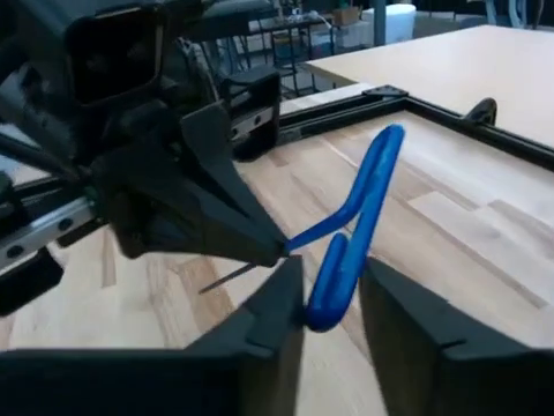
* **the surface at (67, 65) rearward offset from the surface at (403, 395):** 3 inches
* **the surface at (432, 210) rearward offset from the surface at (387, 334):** 13 inches
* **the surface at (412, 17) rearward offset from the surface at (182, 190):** 112 inches
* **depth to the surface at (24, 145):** 19 inches
